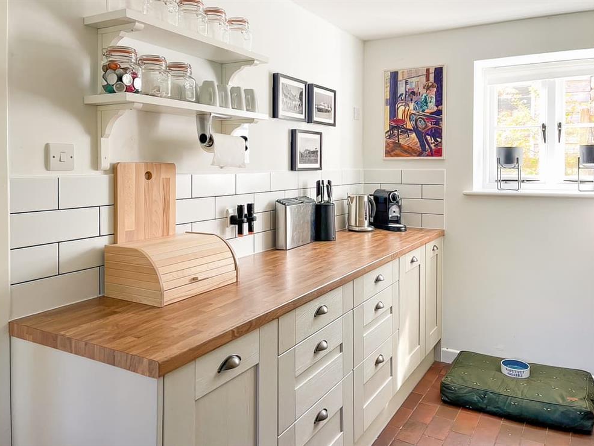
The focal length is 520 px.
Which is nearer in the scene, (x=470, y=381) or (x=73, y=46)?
(x=73, y=46)

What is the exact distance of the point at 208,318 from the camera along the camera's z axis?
150 centimetres

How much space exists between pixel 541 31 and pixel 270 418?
9.12 feet

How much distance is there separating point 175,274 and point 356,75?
7.87 feet

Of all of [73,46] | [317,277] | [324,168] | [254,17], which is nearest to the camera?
[73,46]

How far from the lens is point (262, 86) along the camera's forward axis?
262 centimetres

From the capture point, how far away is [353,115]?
358 cm

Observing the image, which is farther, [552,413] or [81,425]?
[552,413]

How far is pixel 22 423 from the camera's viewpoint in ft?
4.98

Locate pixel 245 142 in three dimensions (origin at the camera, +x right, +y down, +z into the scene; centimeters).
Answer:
(-25, -39, 247)

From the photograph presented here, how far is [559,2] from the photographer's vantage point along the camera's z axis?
2836mm

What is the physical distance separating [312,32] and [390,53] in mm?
775

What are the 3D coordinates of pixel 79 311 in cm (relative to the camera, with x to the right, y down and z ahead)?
(-67, 27, 159)

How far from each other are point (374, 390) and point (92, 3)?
77.6 inches

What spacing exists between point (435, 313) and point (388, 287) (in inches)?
37.7

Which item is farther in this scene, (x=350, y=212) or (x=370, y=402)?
(x=350, y=212)

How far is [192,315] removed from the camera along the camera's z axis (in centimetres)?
153

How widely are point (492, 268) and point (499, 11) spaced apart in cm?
157

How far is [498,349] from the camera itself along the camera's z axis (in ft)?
11.0

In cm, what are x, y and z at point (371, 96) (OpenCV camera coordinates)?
(53, -90, 368)

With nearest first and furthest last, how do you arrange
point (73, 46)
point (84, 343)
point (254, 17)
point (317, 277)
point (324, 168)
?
1. point (84, 343)
2. point (73, 46)
3. point (317, 277)
4. point (254, 17)
5. point (324, 168)

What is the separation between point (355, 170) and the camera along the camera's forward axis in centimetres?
363

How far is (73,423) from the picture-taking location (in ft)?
4.64
